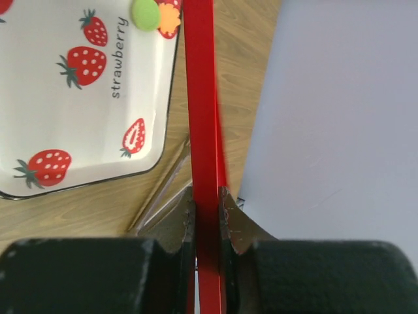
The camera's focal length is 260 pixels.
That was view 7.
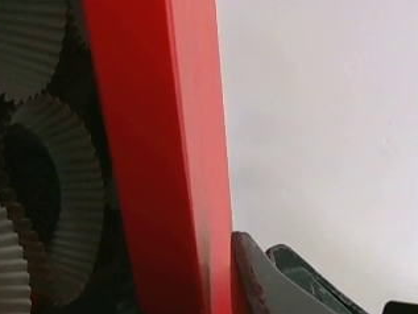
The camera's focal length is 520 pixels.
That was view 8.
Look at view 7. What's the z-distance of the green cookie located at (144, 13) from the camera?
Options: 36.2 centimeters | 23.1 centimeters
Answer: 36.2 centimeters
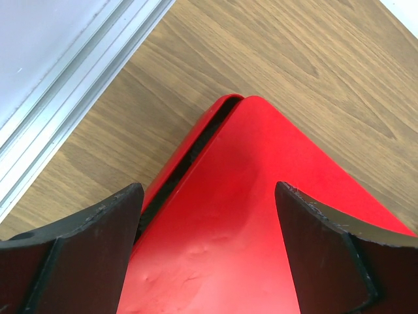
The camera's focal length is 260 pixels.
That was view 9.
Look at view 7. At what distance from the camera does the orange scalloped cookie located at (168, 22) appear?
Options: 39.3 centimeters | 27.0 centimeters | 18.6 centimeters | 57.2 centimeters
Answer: 39.3 centimeters
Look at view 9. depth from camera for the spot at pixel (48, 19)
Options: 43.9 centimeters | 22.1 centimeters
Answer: 22.1 centimeters
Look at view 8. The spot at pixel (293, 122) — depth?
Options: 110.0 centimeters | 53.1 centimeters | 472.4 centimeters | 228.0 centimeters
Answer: 53.1 centimeters
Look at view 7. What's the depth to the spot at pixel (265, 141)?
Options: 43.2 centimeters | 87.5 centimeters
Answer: 87.5 centimeters
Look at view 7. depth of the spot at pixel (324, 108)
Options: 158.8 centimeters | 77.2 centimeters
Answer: 77.2 centimeters
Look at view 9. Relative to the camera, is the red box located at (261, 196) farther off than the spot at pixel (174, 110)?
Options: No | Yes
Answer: No
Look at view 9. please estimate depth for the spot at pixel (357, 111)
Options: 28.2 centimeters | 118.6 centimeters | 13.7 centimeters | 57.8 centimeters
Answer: 28.2 centimeters
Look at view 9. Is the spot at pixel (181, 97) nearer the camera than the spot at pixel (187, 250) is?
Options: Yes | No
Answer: No
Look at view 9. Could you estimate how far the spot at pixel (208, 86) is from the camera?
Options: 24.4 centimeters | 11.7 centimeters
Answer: 24.4 centimeters
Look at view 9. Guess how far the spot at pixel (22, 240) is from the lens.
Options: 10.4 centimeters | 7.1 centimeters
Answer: 7.1 centimeters
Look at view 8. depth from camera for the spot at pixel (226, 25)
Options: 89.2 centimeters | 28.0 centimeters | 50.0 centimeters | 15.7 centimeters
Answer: 50.0 centimeters
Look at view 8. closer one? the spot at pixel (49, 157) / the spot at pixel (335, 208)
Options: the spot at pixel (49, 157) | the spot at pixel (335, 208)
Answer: the spot at pixel (49, 157)
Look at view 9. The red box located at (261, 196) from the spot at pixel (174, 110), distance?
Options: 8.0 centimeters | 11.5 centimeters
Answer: 11.5 centimeters
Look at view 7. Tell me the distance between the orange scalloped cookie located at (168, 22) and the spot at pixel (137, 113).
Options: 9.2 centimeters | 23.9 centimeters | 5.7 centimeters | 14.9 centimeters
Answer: 14.9 centimeters
